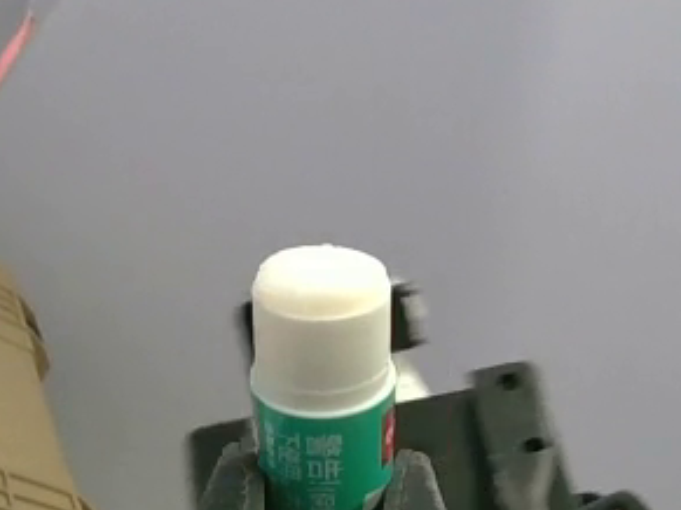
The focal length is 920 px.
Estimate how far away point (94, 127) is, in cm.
83.6
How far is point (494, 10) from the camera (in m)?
0.750
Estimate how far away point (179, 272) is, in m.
0.832
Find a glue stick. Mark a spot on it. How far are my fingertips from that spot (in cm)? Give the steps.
Where the fingertips would meet: at (338, 471), depth ~ 14.9 cm
Glue stick: at (321, 298), depth ~ 11.1 cm
Forward = object depth - fingertip depth = 11.1 - 14.9 = -3.8 cm
Right of the fingertips ~ 0.0 cm
Down from the fingertips ~ -2.6 cm
Total distance = sqrt(forward**2 + right**2 + down**2) = sqrt((-3.8)**2 + 0.0**2 + (-2.6)**2) = 4.6 cm
